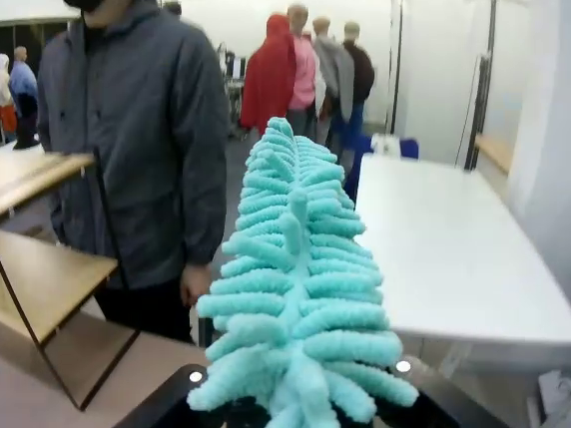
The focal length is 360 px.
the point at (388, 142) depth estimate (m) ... 2.26
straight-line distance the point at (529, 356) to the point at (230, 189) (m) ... 2.62
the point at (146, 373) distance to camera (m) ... 0.52
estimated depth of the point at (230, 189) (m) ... 3.16
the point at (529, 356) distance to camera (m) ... 1.34
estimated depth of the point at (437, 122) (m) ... 3.16
